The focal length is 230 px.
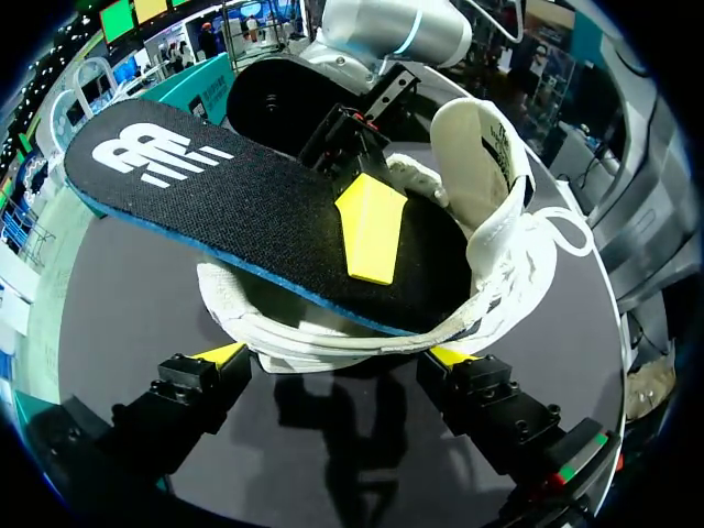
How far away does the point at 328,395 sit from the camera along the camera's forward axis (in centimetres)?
15.7

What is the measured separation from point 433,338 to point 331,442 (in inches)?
4.90

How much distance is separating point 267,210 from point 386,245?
47mm

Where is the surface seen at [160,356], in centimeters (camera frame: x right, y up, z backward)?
(-18.8, -9.5, -16.7)

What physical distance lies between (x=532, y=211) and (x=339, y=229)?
1.013 ft

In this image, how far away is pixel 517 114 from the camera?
5.997 ft

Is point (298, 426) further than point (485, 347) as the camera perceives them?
No

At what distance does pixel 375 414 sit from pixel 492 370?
0.386 ft

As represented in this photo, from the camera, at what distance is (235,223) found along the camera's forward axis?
67mm

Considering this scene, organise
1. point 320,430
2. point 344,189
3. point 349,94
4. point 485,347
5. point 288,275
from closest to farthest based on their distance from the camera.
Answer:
1. point 288,275
2. point 344,189
3. point 349,94
4. point 320,430
5. point 485,347

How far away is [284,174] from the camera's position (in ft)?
0.29

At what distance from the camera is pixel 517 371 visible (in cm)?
15.3

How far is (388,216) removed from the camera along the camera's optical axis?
0.09 m

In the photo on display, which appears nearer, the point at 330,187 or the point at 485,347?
the point at 330,187

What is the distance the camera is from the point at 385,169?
101mm

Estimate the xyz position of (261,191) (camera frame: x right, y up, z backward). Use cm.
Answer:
(-3.0, 2.6, -7.8)

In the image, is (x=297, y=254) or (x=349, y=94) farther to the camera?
(x=349, y=94)

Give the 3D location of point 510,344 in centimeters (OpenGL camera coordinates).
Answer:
(15.4, -7.5, -16.5)

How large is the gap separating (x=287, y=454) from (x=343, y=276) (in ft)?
0.52

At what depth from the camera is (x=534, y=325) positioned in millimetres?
171

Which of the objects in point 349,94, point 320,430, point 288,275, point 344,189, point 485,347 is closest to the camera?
point 288,275

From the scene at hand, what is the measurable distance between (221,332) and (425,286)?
174 millimetres

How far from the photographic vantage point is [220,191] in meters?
0.07
